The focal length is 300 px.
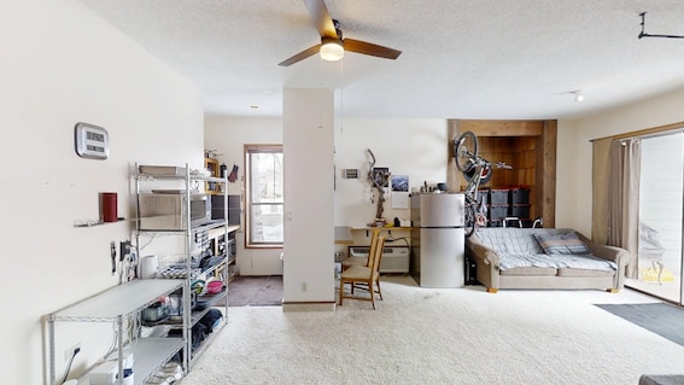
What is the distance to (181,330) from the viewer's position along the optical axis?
279 centimetres

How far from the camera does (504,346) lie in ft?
9.29

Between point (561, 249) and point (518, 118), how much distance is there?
227 centimetres

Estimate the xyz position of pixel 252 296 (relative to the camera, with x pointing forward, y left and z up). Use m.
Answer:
(4.17, 1.25, -1.44)

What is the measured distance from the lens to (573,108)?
452cm

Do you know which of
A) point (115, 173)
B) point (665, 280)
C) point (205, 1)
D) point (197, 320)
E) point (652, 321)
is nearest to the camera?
point (205, 1)

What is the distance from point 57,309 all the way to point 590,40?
4237 mm

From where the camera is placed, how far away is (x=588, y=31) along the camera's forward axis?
7.66 ft

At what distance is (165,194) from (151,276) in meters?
0.73

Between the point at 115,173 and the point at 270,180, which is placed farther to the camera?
the point at 270,180

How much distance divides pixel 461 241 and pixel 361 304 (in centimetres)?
187

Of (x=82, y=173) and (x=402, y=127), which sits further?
(x=402, y=127)

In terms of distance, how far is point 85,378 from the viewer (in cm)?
182

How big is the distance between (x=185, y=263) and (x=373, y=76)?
275 cm

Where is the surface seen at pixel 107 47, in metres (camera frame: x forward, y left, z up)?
(2.19, 1.71, 1.06)

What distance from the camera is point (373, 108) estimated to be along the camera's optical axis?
4.57 metres

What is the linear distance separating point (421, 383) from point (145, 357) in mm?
2055

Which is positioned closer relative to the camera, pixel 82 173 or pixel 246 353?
pixel 82 173

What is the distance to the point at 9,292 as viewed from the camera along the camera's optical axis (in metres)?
1.49

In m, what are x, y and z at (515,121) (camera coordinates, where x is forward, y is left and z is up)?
(5.37, -3.08, 1.26)

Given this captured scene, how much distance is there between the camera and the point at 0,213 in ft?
4.78

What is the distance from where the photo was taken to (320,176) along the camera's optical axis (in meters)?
3.59

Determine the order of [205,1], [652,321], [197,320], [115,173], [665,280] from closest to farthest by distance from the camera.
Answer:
[205,1], [115,173], [197,320], [652,321], [665,280]
